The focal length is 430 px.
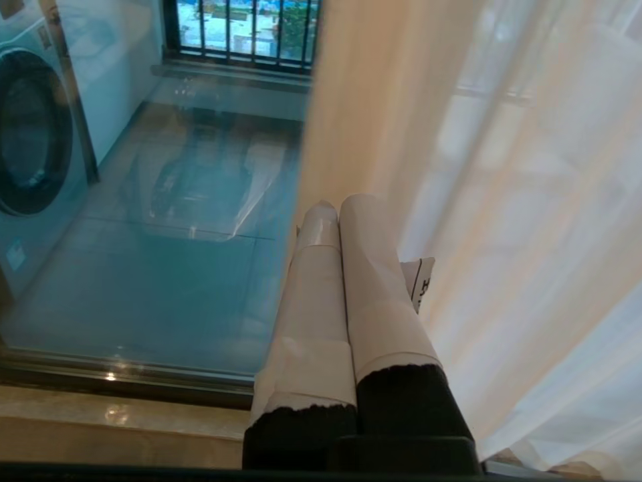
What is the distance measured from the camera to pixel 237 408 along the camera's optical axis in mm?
1101

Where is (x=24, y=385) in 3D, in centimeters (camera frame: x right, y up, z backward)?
(-77.8, -37.8, -108.9)

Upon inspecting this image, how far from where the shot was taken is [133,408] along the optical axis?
1.084m

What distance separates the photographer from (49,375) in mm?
1074

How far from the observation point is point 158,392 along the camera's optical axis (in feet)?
3.569

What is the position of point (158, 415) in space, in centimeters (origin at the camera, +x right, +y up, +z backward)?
(-41.6, -44.5, -107.8)

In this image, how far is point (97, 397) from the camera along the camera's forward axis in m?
1.093

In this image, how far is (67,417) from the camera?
1.054 meters

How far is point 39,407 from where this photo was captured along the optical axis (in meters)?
1.064

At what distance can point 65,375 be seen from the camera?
107.4 cm
